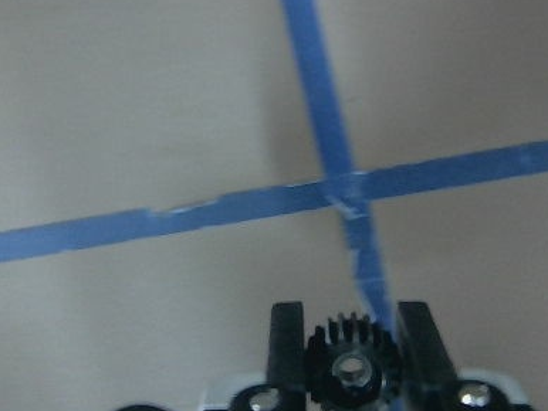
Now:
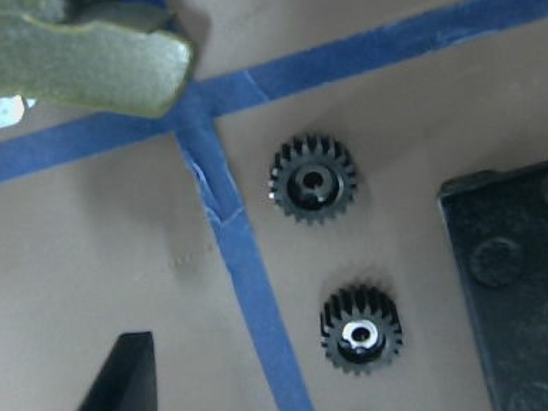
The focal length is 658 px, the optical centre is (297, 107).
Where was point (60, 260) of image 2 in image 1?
out of view
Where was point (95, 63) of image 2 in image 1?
out of view
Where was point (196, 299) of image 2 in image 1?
out of view
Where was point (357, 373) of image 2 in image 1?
out of view
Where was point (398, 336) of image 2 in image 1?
out of view
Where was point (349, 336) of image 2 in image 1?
out of view
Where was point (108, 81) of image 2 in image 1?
out of view
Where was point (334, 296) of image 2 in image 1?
out of view
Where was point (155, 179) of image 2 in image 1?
out of view
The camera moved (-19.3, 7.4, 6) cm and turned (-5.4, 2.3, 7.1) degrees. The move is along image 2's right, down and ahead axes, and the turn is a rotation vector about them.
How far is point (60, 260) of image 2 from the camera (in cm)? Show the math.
In image 1: out of view, so can't triangulate
Estimated depth ≈ 17.7 cm
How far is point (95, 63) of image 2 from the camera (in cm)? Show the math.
In image 1: out of view, so can't triangulate
Estimated depth ≈ 14.0 cm
